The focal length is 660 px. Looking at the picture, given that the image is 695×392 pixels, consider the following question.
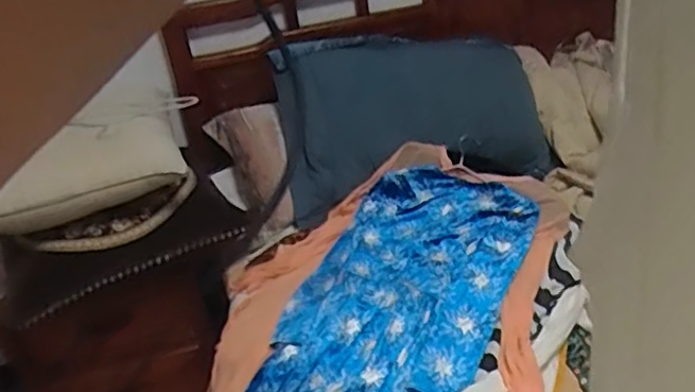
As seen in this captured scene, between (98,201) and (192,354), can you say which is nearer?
(98,201)

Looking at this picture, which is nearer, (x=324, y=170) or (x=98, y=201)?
(x=98, y=201)

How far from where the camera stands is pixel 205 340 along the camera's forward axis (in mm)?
1752

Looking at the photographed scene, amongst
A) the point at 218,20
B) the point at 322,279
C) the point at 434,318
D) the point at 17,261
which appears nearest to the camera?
the point at 434,318

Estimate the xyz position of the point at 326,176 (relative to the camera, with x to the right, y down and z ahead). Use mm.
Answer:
(-50, -47, 1638)

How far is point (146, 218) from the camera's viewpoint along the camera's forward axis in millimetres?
1547

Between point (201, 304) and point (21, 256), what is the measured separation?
1.369ft

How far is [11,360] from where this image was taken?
6.038ft

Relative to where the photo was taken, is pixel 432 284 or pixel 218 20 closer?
pixel 432 284

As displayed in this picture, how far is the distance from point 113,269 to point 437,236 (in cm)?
72.4

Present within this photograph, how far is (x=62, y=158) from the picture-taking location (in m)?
1.346

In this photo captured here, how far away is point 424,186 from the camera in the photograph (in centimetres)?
155.4

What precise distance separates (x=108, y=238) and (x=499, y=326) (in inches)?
33.51

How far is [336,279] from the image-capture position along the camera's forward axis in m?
1.359

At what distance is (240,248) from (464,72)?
27.17 inches

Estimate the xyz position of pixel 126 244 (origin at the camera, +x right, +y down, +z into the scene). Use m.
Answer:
(-0.483, 0.107, 1.497)

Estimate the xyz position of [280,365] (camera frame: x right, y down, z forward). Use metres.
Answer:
(-0.117, 0.300, 1.188)

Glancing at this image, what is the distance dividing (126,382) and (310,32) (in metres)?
1.057

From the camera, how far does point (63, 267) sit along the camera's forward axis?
1489 millimetres

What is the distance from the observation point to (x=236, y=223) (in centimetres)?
153.3

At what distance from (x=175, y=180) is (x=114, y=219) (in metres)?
0.155

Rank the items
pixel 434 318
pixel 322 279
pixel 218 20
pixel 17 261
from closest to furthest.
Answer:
pixel 434 318 → pixel 322 279 → pixel 17 261 → pixel 218 20

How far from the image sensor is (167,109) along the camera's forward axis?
1610 mm
